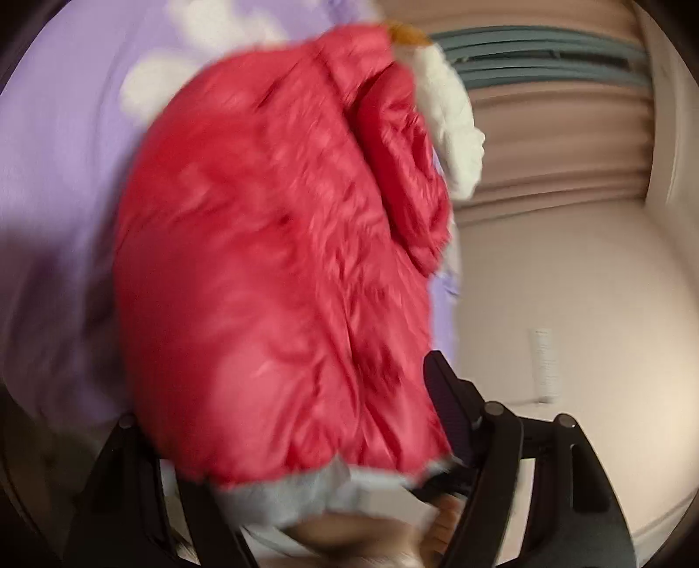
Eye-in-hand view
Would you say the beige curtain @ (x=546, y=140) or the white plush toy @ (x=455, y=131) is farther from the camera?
beige curtain
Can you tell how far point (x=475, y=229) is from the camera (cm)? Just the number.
175.1
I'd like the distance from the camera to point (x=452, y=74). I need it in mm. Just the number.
558
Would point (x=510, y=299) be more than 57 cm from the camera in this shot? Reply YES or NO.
YES
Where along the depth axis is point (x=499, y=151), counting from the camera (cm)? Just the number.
126.4
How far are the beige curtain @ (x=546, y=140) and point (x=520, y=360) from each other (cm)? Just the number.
127.4
